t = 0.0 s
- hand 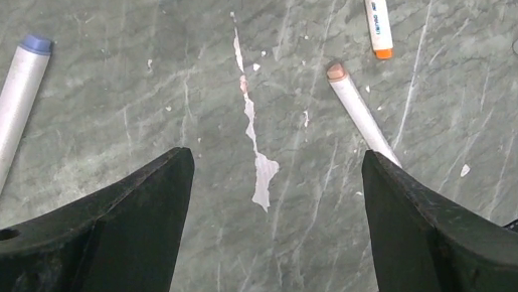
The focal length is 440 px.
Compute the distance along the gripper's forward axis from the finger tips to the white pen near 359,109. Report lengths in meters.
Approx. 0.094 m.
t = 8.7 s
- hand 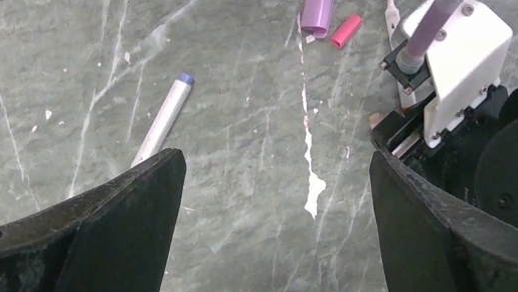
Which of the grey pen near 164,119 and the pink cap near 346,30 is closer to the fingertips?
The grey pen.
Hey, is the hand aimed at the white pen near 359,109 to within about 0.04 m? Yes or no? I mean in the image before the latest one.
No.
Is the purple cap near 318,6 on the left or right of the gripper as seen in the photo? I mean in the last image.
Right.
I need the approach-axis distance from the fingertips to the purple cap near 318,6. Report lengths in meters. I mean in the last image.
Approx. 0.198 m.
